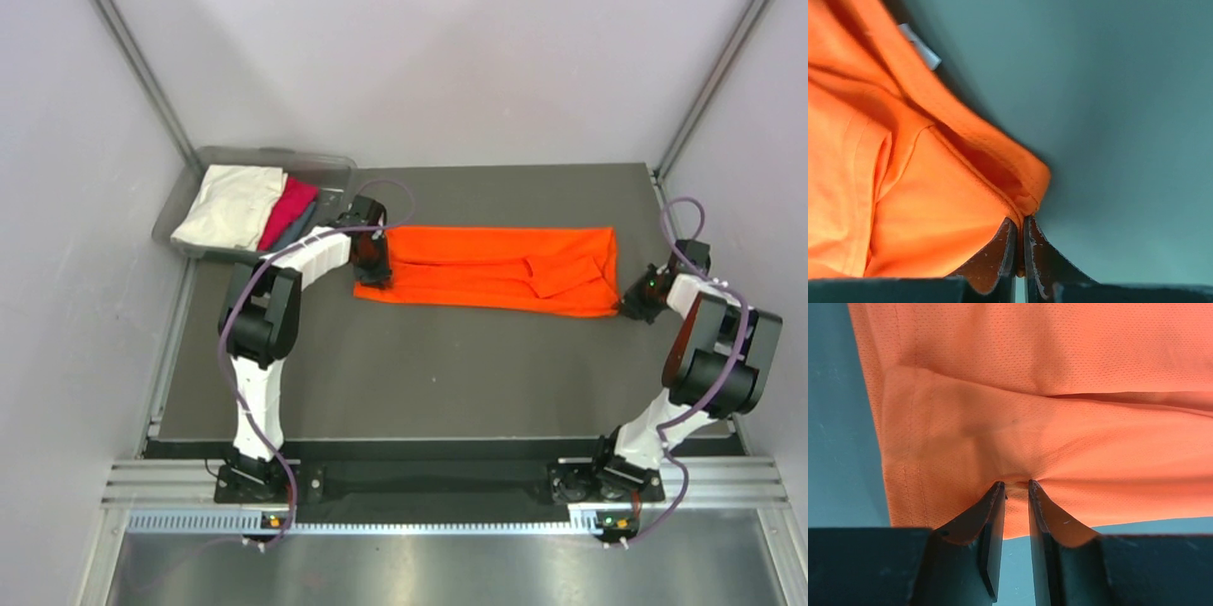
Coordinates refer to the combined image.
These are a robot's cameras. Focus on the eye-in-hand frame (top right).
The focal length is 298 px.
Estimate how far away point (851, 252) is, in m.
0.19
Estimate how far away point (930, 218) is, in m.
0.16
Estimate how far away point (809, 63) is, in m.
0.15
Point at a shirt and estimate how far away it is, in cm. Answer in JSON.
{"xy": [901, 187], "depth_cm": 15.9}
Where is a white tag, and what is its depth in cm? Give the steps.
Pixel: (921, 46)
Opposite edges: (898, 25), (938, 66)
Apparent span = sqrt((938 - 898)^2 + (66 - 25)^2) = 57 px
True span ≈ 2.5 cm
Distance from the camera = focal length * true span / apparent span = 298 * 2.5 / 57 = 13.1 cm
